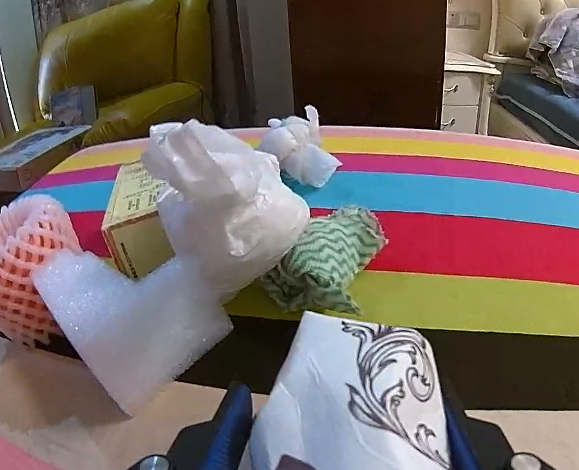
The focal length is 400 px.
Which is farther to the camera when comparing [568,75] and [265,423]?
[568,75]

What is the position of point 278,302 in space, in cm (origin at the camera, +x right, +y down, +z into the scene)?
(-0.6, 3.3, 19.4)

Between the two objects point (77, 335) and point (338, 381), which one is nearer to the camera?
point (338, 381)

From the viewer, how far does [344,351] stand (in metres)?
0.091

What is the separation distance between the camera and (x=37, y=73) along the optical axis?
1432 mm

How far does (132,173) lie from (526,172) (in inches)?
12.53

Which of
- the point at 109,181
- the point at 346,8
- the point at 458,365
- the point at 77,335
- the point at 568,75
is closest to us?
the point at 77,335

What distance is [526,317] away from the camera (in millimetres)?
171

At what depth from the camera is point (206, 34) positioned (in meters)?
1.419

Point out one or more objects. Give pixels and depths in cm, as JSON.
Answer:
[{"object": "crumpled white plastic bag", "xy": [227, 203], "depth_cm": 14.4}, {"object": "white foam block", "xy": [130, 326], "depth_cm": 14.0}]

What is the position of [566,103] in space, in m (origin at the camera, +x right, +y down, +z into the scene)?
(0.919, -0.496, 1.072)

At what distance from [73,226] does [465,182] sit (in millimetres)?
335

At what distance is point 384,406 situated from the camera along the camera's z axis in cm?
7.8

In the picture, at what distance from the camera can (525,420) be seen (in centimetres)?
12.6

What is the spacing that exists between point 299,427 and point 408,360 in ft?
0.098

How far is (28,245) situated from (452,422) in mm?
201

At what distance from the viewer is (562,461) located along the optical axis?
4.17 inches

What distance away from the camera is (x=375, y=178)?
0.312 m
